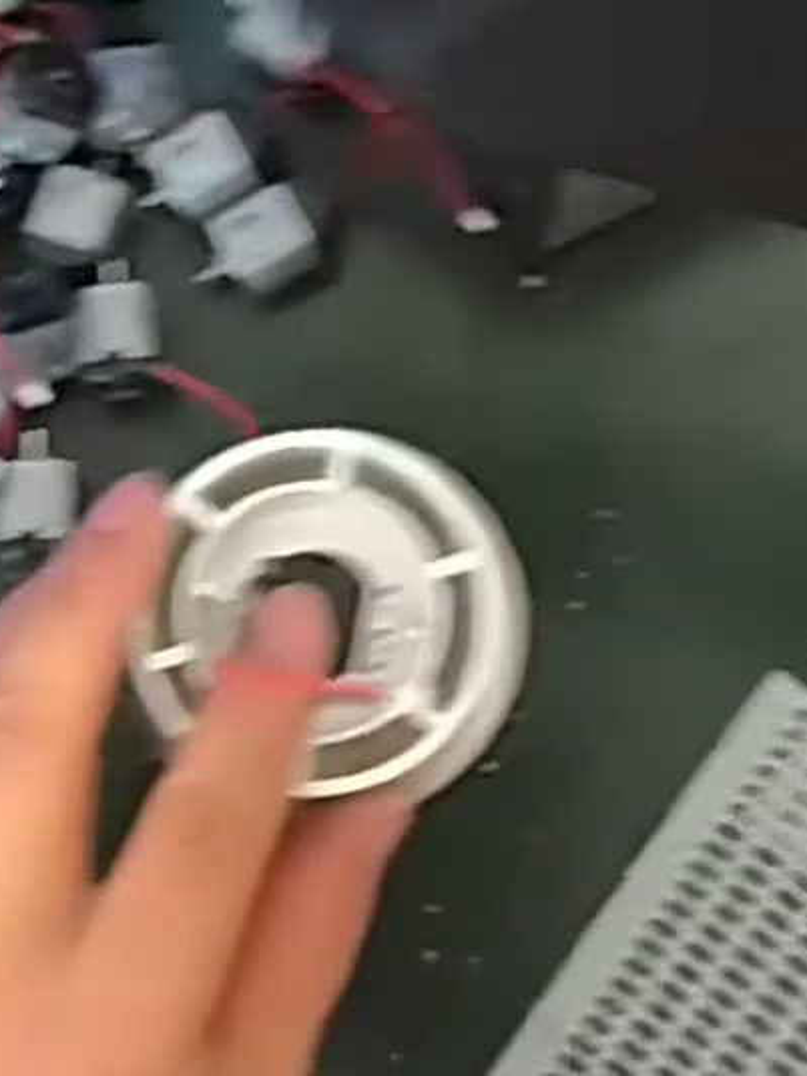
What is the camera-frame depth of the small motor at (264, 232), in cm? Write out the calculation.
Opposite edges: (206, 239), (319, 239)
Physical span across the view ≈ 2.3 cm
Span in the image = 319 − 206 = 113 px
Focal length ≈ 1590 px
Depth = focal length × physical span ÷ span in the image = 1590 × 2.3 ÷ 113 = 32.4 cm
